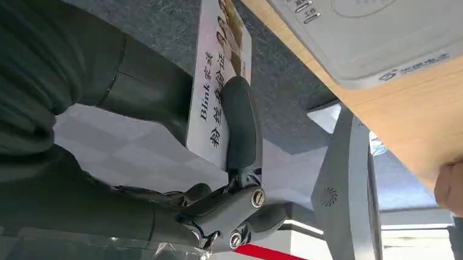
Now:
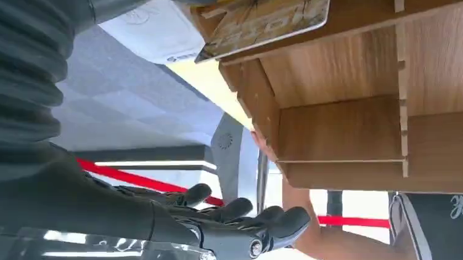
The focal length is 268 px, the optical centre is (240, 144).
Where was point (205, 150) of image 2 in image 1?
[293, 208]
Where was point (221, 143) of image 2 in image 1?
[323, 199]
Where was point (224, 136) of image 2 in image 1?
[326, 191]
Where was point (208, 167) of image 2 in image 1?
[301, 227]
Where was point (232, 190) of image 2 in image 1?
[347, 256]
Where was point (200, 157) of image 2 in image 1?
[287, 215]
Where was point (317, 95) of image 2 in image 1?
out of view
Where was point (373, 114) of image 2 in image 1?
out of view
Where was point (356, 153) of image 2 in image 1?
out of view
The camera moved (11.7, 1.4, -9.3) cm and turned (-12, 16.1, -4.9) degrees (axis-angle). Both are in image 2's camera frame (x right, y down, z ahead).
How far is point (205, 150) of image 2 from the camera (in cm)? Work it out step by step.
In image 1: (293, 208)
Lens distortion: small
With the camera's turn undone = (293, 208) rotated by (12, -16.1, 4.9) degrees = (213, 151)
Disparity in x = 213 - 205 = 8 px, too small to triangulate
Estimated depth ≈ 357.0 cm
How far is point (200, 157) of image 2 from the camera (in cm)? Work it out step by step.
In image 1: (287, 215)
Lens distortion: small
With the camera's turn undone = (287, 215) rotated by (12, -16.1, 4.9) degrees = (207, 157)
Disparity in x = 207 - 200 = 7 px, too small to triangulate
Estimated depth ≈ 357.5 cm
